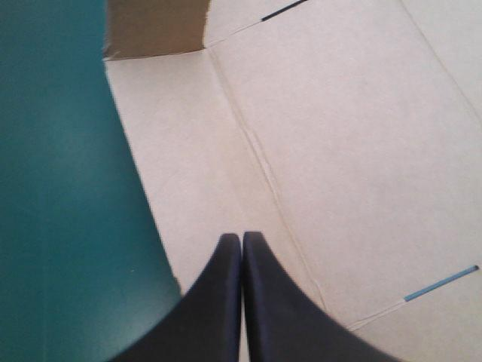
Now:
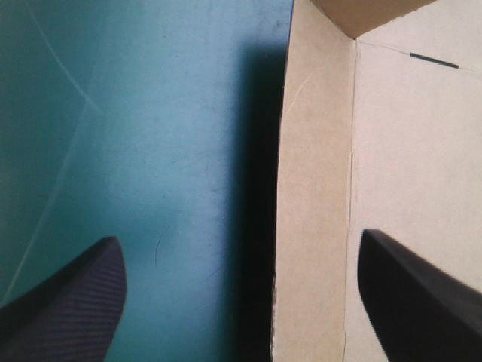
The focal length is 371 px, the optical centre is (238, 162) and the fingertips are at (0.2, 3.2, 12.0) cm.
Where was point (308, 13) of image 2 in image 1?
[129, 69]
